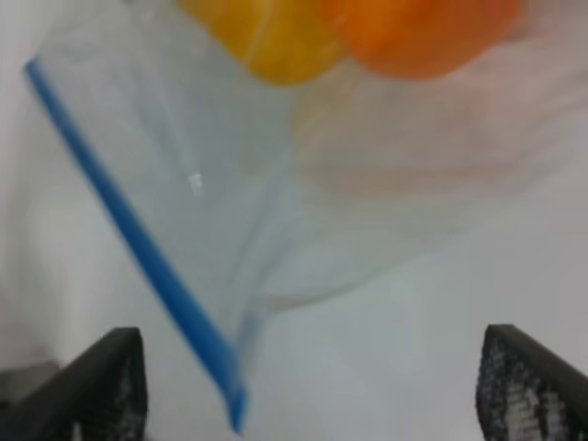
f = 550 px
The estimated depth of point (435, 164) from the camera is 0.230 metres.
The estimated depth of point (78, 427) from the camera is 0.081 metres.
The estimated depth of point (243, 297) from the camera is 0.317 metres.
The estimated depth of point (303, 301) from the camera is 0.284 metres.
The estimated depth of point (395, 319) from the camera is 0.245 metres.
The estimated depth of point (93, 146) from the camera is 0.436 metres.
